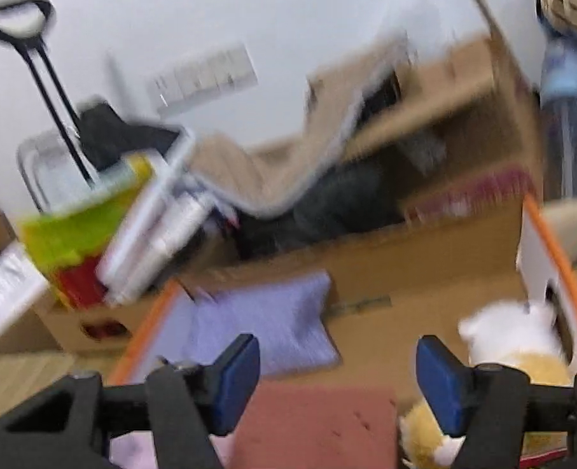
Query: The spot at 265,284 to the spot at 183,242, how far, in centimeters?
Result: 9.6 cm
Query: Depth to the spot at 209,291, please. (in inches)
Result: 17.7 in
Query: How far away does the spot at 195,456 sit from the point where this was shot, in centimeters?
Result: 6.5 cm
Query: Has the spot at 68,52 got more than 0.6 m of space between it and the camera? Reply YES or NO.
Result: YES
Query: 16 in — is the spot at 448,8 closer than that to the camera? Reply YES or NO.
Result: NO
